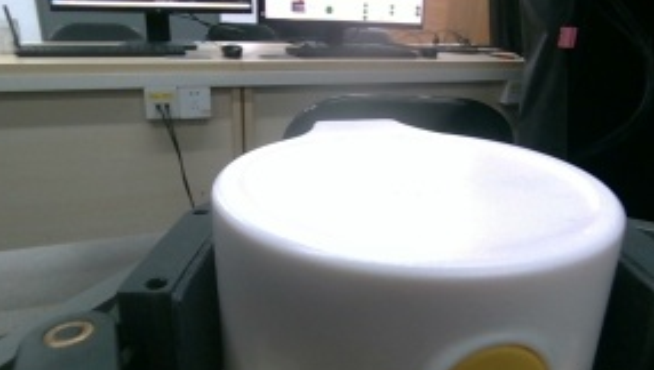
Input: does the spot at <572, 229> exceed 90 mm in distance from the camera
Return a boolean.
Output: False
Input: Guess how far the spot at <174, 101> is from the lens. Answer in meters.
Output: 1.371 m
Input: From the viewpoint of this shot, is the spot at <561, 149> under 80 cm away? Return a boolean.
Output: False
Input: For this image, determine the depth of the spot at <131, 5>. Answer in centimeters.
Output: 157.8 cm
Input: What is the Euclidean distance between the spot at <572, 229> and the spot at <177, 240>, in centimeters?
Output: 6.1 cm
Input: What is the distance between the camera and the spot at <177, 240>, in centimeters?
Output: 8.5 cm
